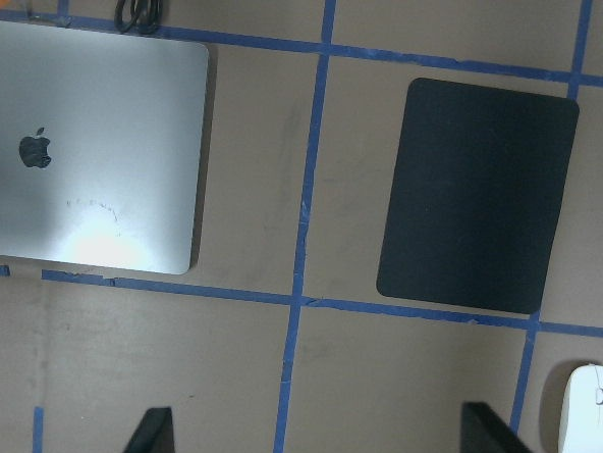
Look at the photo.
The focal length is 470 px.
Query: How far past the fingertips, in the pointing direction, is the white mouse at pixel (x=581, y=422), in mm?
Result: 303 mm or so.
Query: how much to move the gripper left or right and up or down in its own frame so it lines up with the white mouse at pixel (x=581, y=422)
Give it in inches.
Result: Move 11.5 in to the right and 6.2 in down.
